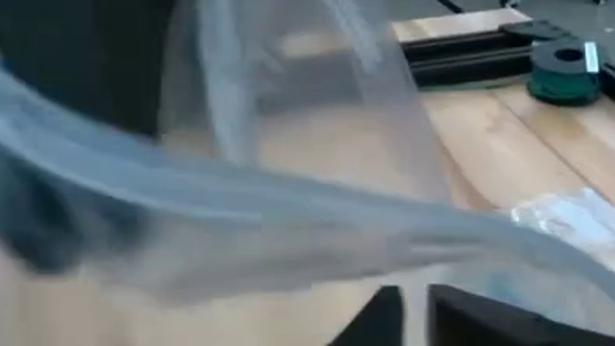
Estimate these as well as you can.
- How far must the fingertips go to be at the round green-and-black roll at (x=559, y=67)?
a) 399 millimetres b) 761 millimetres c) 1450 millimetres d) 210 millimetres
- a)
